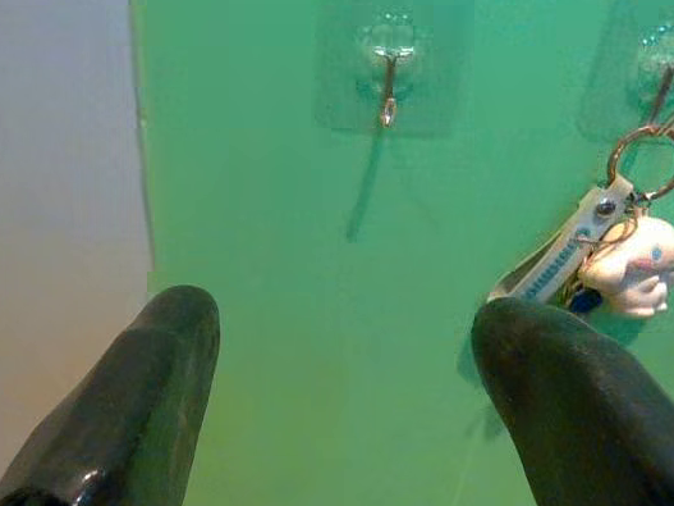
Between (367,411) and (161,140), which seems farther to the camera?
(367,411)

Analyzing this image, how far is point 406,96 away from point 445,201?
0.047m

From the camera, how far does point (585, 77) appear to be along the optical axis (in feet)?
0.665

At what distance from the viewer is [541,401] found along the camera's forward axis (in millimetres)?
80

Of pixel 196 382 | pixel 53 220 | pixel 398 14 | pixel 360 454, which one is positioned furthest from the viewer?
pixel 360 454

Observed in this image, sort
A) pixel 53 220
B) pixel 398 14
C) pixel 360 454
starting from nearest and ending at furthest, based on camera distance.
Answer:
pixel 398 14 → pixel 53 220 → pixel 360 454

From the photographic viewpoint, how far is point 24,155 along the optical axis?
22.7cm

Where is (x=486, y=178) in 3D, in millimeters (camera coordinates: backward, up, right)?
(-221, 31, 62)

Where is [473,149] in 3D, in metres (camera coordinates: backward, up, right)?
(-0.216, 0.042, 0.055)

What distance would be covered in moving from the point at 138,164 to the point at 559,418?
201 millimetres

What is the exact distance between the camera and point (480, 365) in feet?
0.336

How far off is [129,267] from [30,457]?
0.204 m

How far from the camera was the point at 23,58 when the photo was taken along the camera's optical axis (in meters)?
0.208

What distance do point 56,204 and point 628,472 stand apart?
24.5 cm

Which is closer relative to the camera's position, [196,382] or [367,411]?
[196,382]

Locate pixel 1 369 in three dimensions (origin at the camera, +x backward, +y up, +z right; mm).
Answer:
(-286, -66, -191)

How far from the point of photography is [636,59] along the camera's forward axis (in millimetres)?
200

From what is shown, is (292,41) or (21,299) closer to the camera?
(292,41)

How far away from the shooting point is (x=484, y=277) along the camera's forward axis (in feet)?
0.792

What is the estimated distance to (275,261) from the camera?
0.241m

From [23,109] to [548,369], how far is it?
0.230 m

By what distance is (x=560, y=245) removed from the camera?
0.220 meters
